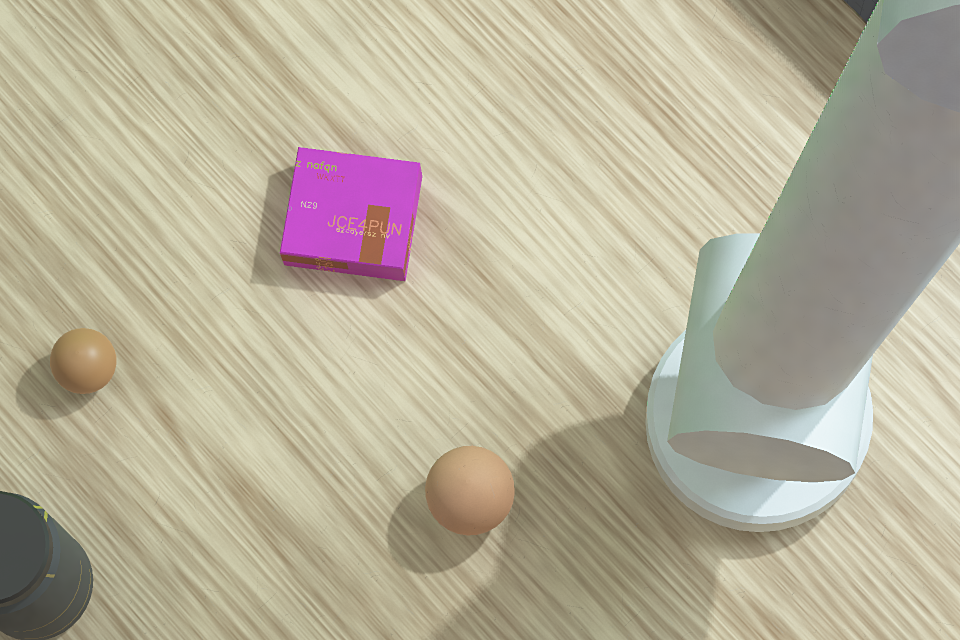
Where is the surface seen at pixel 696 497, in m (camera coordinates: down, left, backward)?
(0.112, -0.136, -1.591)

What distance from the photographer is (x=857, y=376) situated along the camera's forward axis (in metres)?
1.445

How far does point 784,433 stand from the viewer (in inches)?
55.59

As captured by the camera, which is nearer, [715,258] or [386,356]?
[715,258]

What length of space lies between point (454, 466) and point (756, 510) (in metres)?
0.191

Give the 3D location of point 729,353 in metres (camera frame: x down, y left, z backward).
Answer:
(0.019, -0.138, -1.399)

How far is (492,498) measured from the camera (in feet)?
5.178

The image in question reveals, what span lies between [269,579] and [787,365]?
0.439 m

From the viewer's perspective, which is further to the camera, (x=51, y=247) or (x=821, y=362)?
(x=51, y=247)

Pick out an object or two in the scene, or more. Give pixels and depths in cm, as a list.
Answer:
- ball [83,361]: 162.0 cm

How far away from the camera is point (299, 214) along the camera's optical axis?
5.426ft

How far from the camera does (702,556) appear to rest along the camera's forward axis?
5.299ft

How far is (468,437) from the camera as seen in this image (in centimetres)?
164.1

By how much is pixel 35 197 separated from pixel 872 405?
0.572 meters

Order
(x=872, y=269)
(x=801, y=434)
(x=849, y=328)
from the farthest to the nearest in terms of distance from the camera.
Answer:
(x=801, y=434), (x=849, y=328), (x=872, y=269)

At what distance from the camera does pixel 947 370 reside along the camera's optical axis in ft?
5.388

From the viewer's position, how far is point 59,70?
1719mm

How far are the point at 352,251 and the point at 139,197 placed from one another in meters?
0.157
